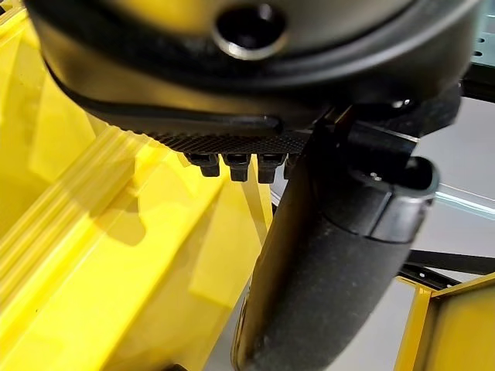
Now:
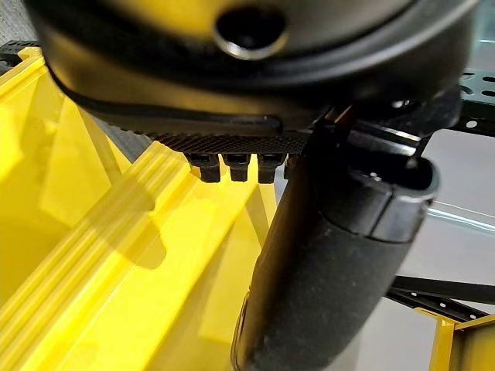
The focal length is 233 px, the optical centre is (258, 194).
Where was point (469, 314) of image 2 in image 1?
[446, 283]
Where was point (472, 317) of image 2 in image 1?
[448, 285]
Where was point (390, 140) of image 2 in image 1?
on the gripper
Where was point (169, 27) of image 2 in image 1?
on the gripper
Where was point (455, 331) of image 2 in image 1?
[431, 298]
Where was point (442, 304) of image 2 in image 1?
[422, 274]
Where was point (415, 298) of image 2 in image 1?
hidden
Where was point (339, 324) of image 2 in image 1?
on the gripper
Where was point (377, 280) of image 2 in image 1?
on the gripper
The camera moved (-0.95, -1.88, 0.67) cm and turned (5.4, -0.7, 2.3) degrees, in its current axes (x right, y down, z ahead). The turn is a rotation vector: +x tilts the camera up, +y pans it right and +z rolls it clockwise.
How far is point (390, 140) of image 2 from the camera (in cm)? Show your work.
Same point in image 1: it moves with the camera, so can't triangulate
Estimated depth ≈ 5.6 cm
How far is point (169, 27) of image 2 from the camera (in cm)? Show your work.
Same point in image 1: it moves with the camera, so can't triangulate
Estimated depth ≈ 4.3 cm
